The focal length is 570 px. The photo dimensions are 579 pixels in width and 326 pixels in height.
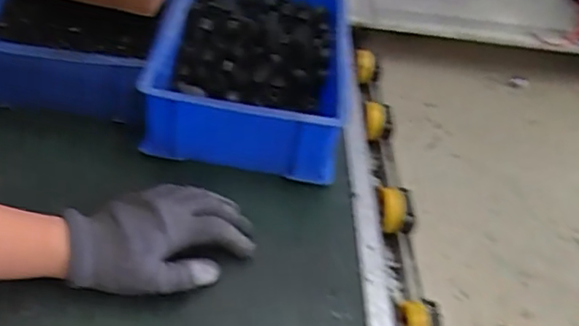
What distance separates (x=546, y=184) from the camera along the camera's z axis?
2.603 ft

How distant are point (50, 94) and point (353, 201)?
1.052 ft

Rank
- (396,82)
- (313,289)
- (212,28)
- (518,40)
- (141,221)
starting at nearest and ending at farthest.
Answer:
(141,221) → (313,289) → (212,28) → (396,82) → (518,40)

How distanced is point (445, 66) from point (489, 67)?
0.087m

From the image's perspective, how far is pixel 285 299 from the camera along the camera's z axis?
47.9 centimetres

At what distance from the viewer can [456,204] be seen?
27.76 inches

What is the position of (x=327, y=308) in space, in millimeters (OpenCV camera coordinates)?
(30, 119, 474)

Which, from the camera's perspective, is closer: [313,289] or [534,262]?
[313,289]

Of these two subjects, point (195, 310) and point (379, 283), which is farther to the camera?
point (379, 283)

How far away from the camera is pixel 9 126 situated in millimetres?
556

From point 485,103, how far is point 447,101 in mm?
75

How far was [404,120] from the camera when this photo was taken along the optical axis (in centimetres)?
79.9

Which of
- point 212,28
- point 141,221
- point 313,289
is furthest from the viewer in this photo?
point 212,28

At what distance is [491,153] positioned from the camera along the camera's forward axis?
32.14 inches

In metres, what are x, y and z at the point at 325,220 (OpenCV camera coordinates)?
(0.033, 0.055, 0.553)

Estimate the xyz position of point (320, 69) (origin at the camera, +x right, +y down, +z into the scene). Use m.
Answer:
(0.035, -0.109, 0.665)

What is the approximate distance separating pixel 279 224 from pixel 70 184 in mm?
206

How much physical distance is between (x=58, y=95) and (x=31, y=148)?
2.35 inches

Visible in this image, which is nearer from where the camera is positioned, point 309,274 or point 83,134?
point 309,274

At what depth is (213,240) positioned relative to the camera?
18.39 inches

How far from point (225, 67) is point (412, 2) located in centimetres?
48.2

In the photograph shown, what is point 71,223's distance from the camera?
1.452ft

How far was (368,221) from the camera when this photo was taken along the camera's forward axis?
1.812 ft
